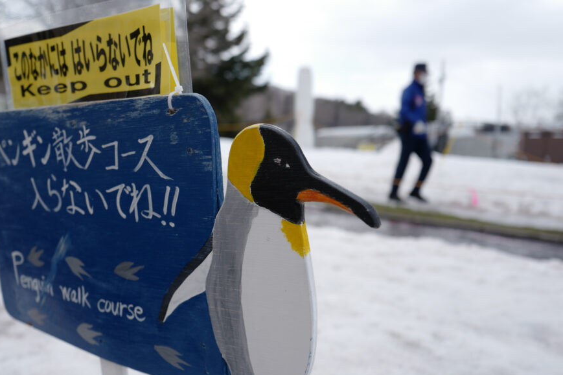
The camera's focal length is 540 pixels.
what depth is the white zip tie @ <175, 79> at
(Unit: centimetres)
79.7
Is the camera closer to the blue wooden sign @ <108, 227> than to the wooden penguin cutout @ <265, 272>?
No
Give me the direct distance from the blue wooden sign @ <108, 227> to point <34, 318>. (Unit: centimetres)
33.2
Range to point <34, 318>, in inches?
43.1
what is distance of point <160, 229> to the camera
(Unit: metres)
0.833
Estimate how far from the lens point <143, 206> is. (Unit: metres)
0.844
